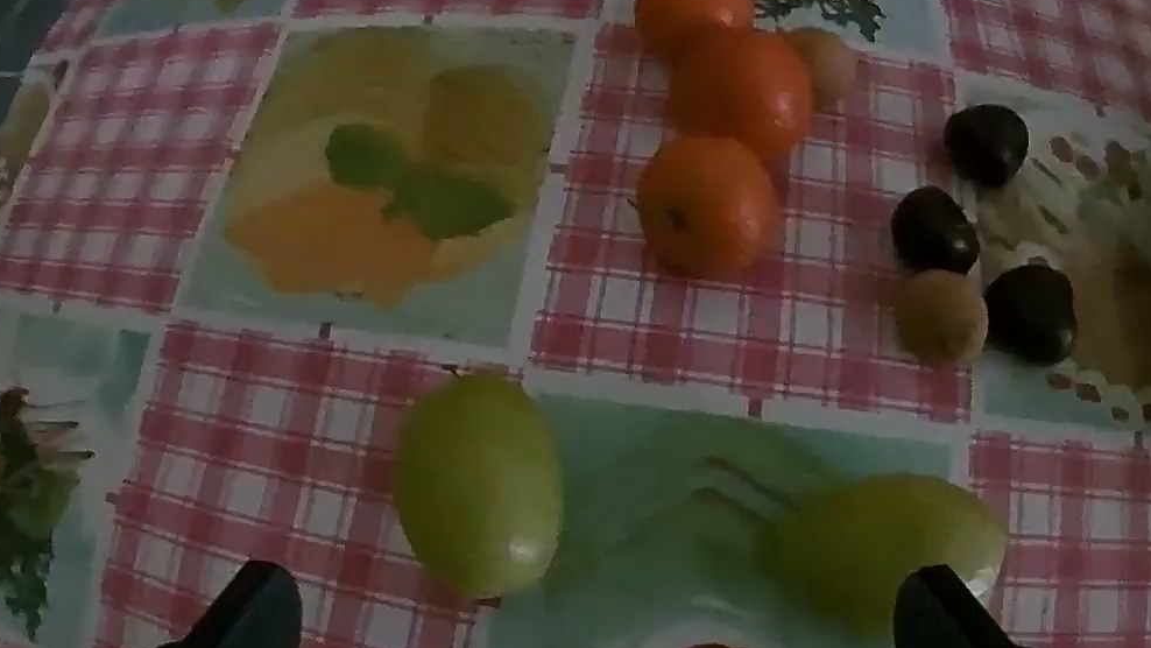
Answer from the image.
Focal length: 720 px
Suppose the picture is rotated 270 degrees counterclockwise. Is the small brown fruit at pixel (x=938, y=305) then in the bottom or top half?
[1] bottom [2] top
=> 1
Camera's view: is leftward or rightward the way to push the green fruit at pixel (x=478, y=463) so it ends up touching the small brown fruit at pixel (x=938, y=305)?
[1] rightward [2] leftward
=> 1
